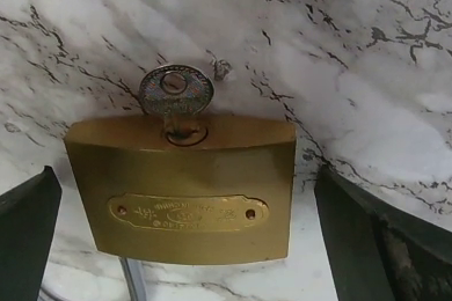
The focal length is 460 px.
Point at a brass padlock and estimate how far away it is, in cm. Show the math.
Location: (184, 186)
Endpoints: (69, 156), (293, 172)
Size in the image = sqrt((293 - 69)^2 + (172 - 156)^2) = 225 px
True size: about 6.5 cm
Depth = focal length * true size / size in the image = 460 * 6.5 / 225 = 13.3 cm
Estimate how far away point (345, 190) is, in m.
0.120
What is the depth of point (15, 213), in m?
0.114
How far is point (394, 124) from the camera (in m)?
0.137
